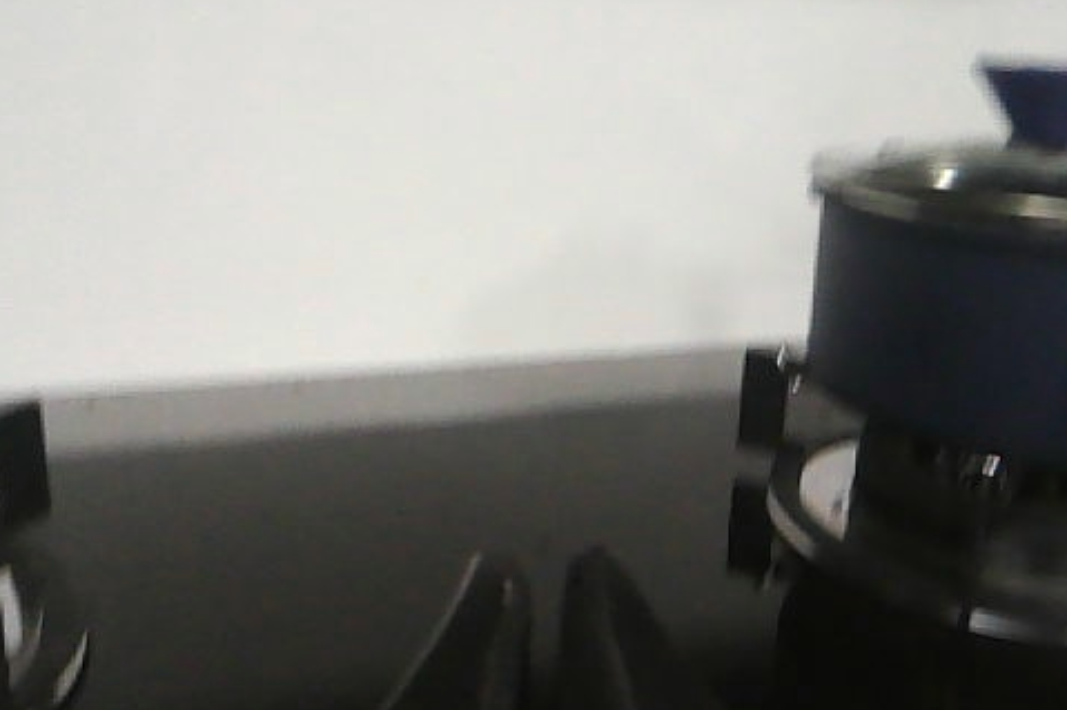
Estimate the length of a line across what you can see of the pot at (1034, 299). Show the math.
Actual span ≈ 13.2 cm
Edge pixels: (1031, 461), (1043, 69)
Span in the image = √((1043 - 1031)² + (461 - 69)²) = 392 px
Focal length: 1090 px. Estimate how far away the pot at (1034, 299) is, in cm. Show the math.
Depth = focal length × actual span / span in the image = 1090 × 13.2 / 392 = 36.7 cm
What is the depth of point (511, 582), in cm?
10.3
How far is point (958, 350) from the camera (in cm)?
35.7
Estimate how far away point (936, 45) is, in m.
0.682
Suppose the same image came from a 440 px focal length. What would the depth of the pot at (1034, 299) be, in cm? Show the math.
Depth = focal length × actual span / span in the image = 440 × 13.2 / 392 = 14.8 cm
